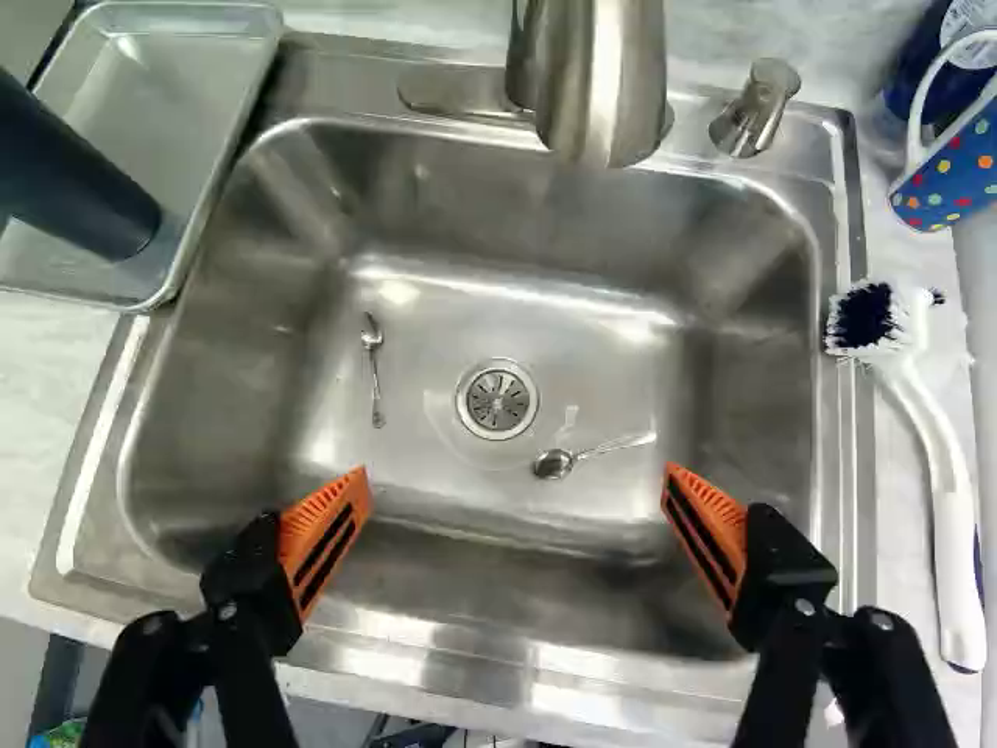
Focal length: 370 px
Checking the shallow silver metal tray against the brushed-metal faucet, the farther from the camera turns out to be the shallow silver metal tray.
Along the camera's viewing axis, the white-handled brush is 26.7 cm out.
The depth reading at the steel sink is 51.8 cm.
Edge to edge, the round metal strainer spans 11.1 cm.
